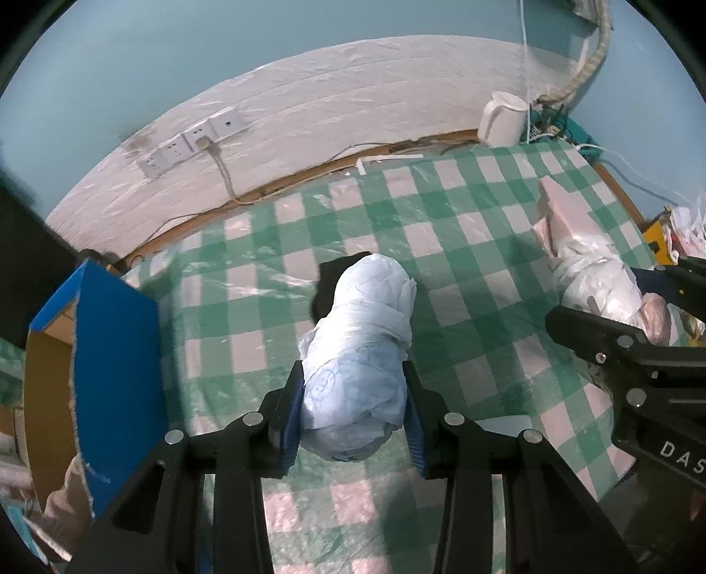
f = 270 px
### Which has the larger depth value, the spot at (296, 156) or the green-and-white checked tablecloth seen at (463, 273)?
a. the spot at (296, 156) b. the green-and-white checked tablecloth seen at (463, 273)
a.

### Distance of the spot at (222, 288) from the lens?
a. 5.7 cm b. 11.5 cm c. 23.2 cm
c.

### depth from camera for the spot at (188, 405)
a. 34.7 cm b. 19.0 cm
b.

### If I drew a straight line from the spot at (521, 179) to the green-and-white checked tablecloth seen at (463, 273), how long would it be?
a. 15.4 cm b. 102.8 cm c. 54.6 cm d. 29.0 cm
a.

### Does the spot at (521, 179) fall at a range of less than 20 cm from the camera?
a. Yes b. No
b.

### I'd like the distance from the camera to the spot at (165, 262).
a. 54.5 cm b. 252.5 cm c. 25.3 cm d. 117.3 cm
c.

